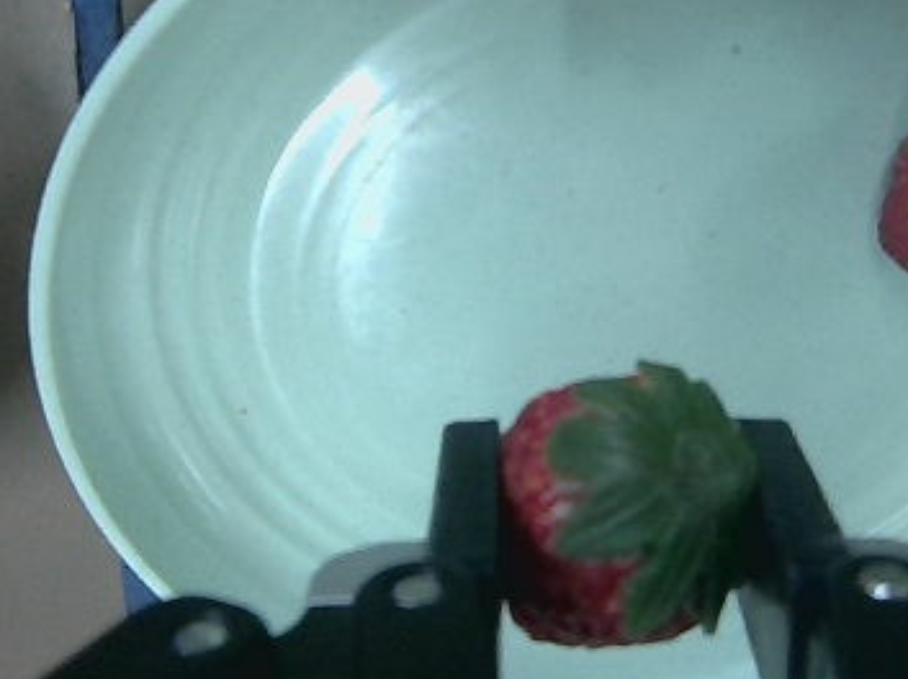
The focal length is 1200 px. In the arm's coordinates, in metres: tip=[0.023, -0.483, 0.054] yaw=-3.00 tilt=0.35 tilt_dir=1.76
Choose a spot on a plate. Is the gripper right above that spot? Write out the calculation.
Plate: pixel (541, 101)
Spot straight below the gripper: (622, 486)
Gap right in the image ≈ -0.009 m
Gap up in the image ≈ 0.028 m
Image right, in the arm's axes = (cos(yaw), sin(yaw)) = (cos(-3.00), sin(-3.00)) = (-0.990, -0.141)
Image up, in the arm's axes = (-sin(yaw), cos(yaw)) = (0.141, -0.990)
Move = gap right * image right + gap up * image up = -0.009 * (-0.990, -0.141) + 0.028 * (0.141, -0.990) = (0.013, -0.026) m
New position = tip + move = (0.023, -0.483) + (0.013, -0.026) = (0.036, -0.509) m
Distance to move = sqrt(0.013^2 + (-0.026)^2) = 0.029 m
Lined up (within 0.02 m)? 0.029 >= 0.02, so no
